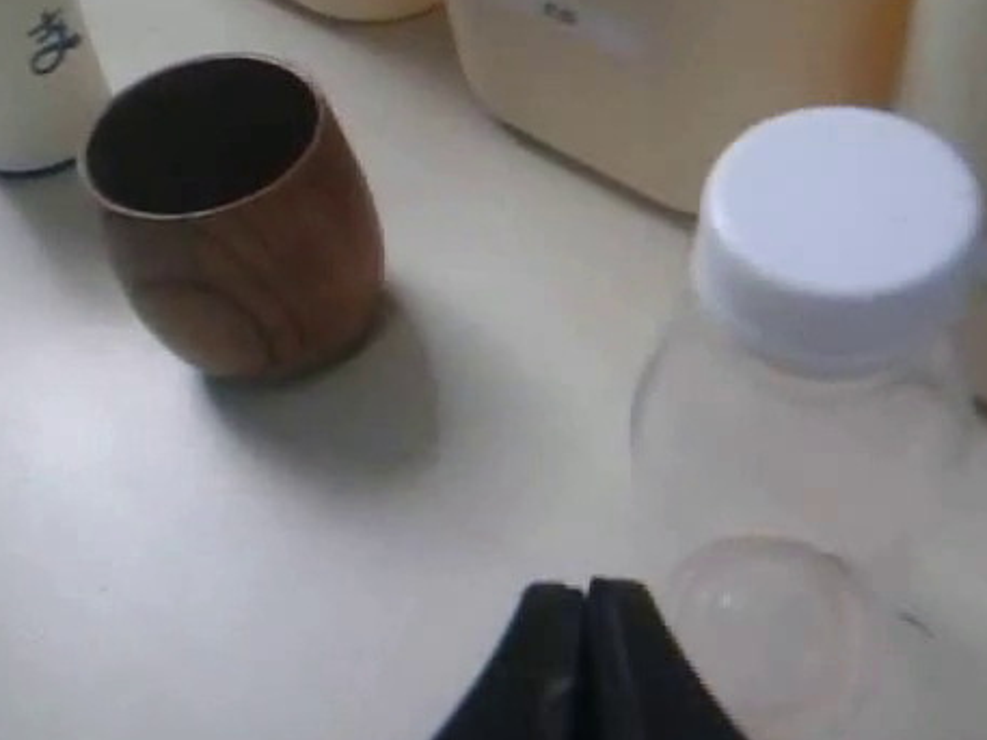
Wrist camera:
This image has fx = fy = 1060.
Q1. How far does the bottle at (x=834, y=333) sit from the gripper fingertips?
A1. 2.2 in

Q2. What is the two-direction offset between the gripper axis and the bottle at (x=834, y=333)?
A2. 1.3 in right, 1.0 in up

